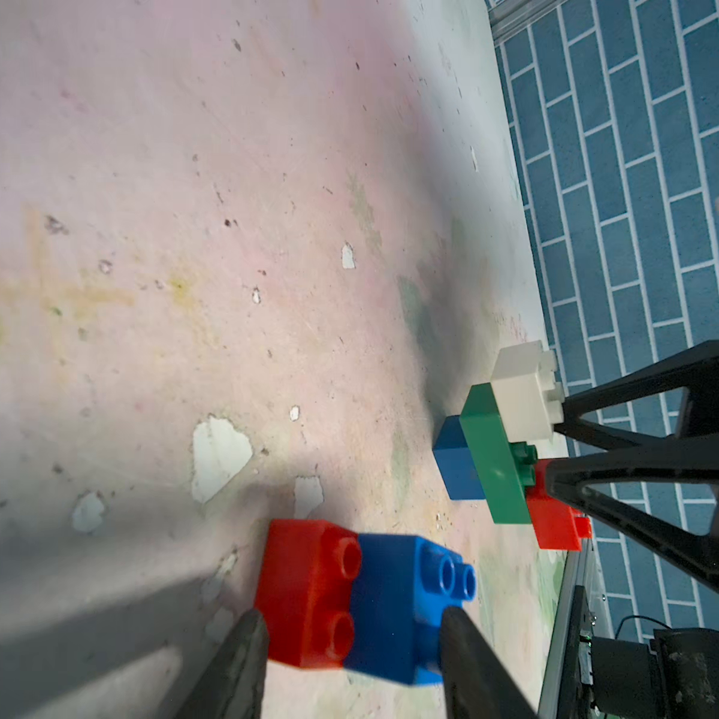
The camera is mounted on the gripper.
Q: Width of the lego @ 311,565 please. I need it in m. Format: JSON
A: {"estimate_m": 0.023}
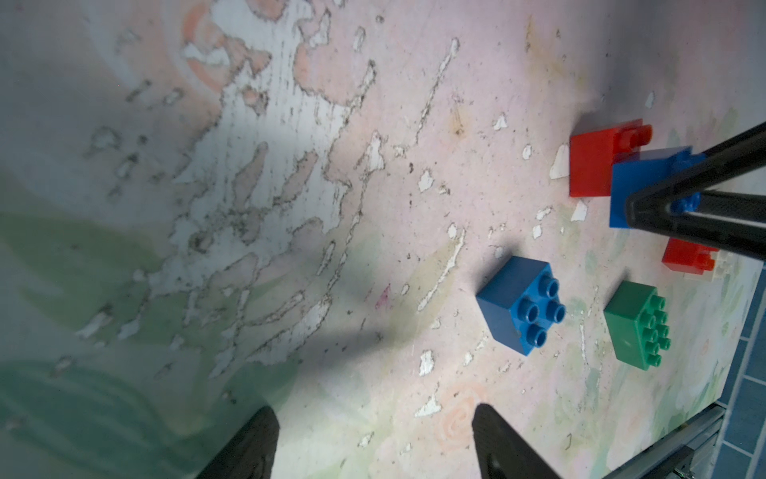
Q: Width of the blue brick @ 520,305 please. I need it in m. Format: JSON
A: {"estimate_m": 0.041}
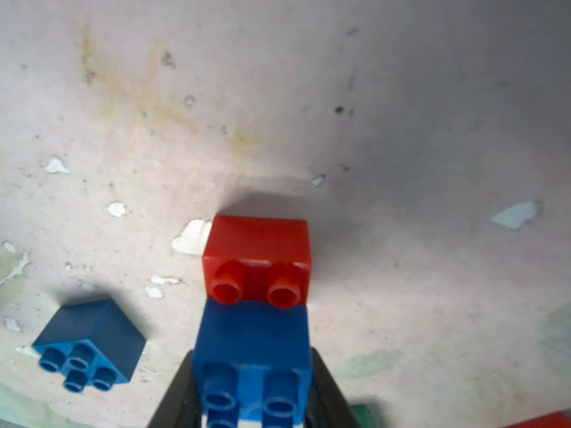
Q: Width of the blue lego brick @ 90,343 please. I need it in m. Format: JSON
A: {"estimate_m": 0.045}
